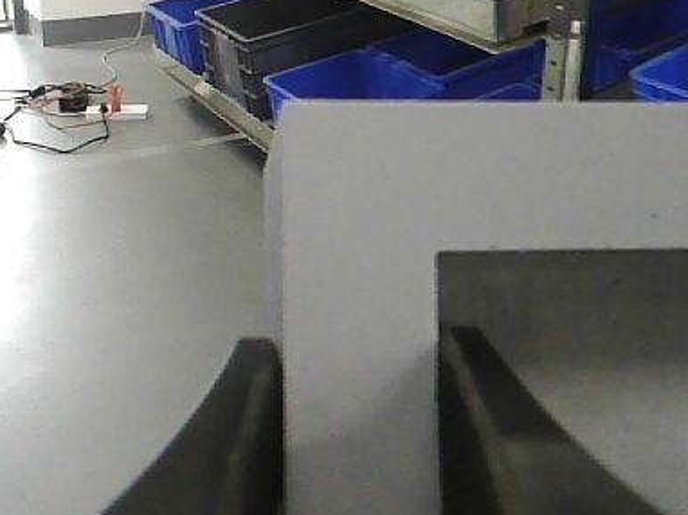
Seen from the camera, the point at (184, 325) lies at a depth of 200 cm.
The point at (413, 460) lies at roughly 12 cm from the camera.
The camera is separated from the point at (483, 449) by 9 cm.
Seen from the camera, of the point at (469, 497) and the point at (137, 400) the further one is the point at (137, 400).
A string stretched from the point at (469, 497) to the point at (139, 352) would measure 187 cm.
